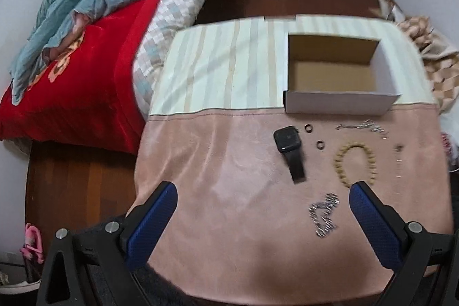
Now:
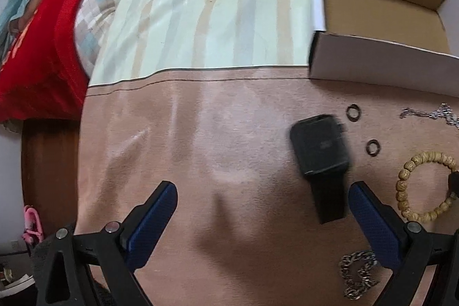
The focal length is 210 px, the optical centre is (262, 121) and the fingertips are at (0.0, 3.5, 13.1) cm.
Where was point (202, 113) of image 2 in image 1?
[230, 131]
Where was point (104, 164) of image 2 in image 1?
[165, 160]
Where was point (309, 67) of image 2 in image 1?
[284, 108]
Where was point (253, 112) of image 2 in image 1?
[258, 130]
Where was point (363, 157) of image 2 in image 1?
[314, 150]
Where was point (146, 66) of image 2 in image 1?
[194, 106]
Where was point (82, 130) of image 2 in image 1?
[143, 141]
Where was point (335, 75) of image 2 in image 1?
[298, 111]
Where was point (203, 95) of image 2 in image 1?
[230, 122]
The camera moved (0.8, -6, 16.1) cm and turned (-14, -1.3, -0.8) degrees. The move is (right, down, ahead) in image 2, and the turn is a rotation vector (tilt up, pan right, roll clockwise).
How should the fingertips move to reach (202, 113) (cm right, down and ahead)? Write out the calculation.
Same point in image 1: (230, 131)
Lens distortion: small
Without the rotation = (230, 131) rotated by (14, 1.3, 0.8) degrees = (235, 79)
Shift in y = 79 - 113 = -34 px
Pixels from centre = 79 - 121 = -42 px
Depth = (focal length * move down - pixels from centre * move ahead) / shift = (210 * (-6) - (-42) * 16.1) / (-34) = (-1260 - (-676.2)) / (-34) = -583.8 / (-34) = 17.2 cm
Right of the camera = (x - centre x) * depth / focal length = (202 - 262) * 17.2 / 210 = -4.9 cm
Down from the camera = (y - centre y) * depth / focal length = (113 - 121) * 17.2 / 210 = -0.7 cm
Offset = (right, down, depth) - fingertips = (-4.9, -0.7, 17.2) - (0.0, 3.5, 13.1) = (-4.9, -4.2, 4.1) cm
Between the fingers? no
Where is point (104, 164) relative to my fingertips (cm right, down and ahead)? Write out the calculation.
Same point in image 1: (165, 160)
Lens distortion: too large to triangulate
Estimated depth ≈ 17.2 cm
Right of the camera ≈ -16.7 cm
Down from the camera ≈ 4.6 cm
Offset = (right, down, depth) - fingertips = (-16.7, 4.6, 17.2) - (0.0, 3.5, 13.1) = (-16.7, 1.1, 4.1) cm
Between the fingers? no
